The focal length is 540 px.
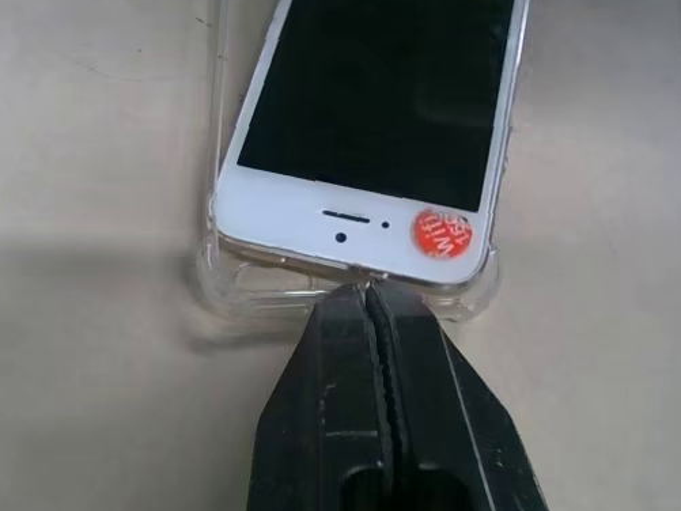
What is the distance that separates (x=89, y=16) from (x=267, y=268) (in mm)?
77

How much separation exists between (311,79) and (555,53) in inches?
2.50

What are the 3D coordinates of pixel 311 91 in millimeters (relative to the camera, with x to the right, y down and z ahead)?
(-7, -37, 122)

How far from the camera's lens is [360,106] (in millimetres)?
121

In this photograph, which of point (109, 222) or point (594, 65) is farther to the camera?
point (594, 65)

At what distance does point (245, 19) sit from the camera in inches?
5.12

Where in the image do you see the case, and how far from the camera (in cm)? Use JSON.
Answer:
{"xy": [237, 294], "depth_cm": 10.3}

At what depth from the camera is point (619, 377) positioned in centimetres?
10.6

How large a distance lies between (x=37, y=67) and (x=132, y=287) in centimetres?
5.9

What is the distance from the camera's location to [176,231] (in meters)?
0.106

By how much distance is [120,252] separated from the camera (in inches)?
4.05

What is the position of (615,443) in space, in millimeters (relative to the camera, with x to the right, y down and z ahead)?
(51, 35, 100)

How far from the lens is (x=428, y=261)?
0.109m

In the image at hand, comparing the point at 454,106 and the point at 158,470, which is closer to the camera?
the point at 158,470

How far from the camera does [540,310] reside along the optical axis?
0.110 meters

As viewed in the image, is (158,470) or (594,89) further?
(594,89)

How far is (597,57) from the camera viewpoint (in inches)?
5.57

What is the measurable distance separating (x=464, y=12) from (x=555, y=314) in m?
0.077
